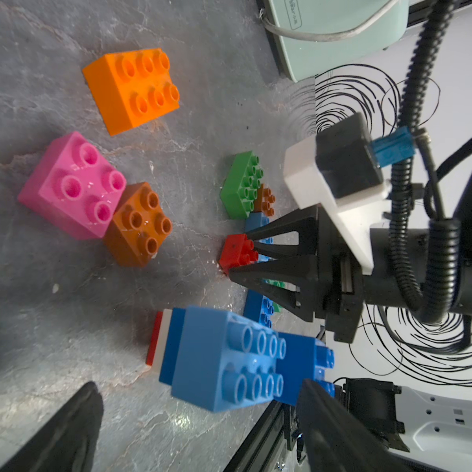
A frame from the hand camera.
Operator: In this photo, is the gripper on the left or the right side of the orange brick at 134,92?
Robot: right
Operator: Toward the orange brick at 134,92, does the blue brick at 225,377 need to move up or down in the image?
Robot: up
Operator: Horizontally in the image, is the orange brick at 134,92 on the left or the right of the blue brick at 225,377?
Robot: left
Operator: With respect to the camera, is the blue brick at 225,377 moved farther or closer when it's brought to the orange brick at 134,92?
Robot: farther
